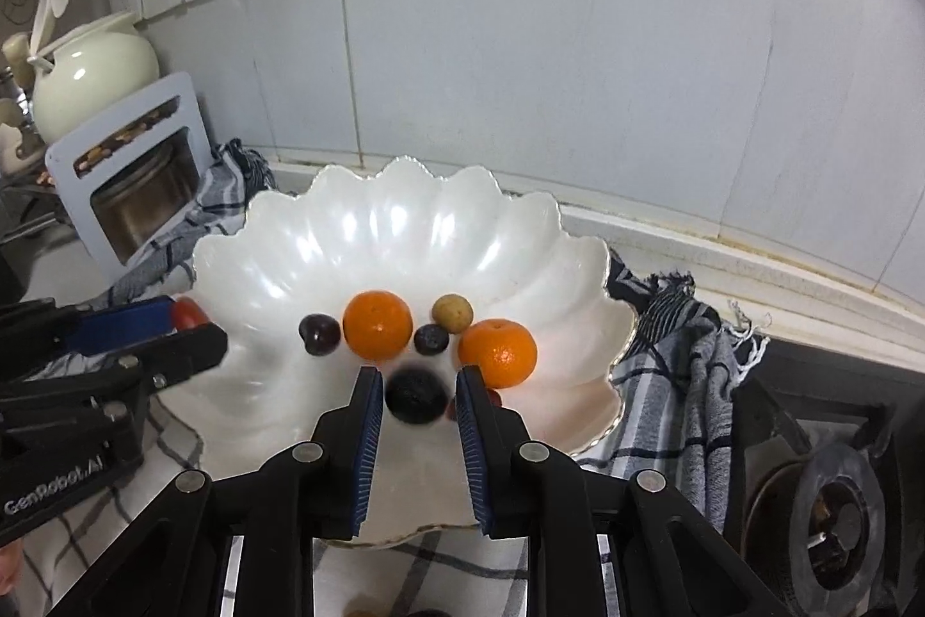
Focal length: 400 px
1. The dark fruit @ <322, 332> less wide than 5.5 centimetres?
Yes.
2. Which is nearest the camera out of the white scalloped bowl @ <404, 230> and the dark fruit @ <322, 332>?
Of the white scalloped bowl @ <404, 230> and the dark fruit @ <322, 332>, nearest the camera position is the dark fruit.
